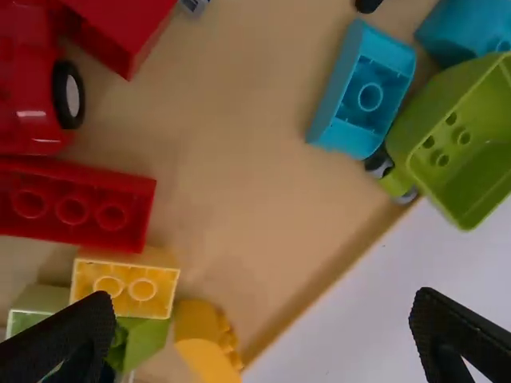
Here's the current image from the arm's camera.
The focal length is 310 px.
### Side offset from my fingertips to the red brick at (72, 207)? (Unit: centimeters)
For the red brick at (72, 207): 8.7 cm left.

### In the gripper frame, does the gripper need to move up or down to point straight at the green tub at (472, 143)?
Move up.

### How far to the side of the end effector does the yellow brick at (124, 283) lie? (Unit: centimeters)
About 7.1 cm left.

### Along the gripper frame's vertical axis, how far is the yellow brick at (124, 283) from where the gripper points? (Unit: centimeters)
Move 3.8 cm down.

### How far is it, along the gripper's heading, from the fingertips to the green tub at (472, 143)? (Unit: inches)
3.7 in ahead.

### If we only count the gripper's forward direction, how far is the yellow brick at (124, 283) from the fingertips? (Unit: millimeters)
Roughly 52 mm.

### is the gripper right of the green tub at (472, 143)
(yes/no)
no

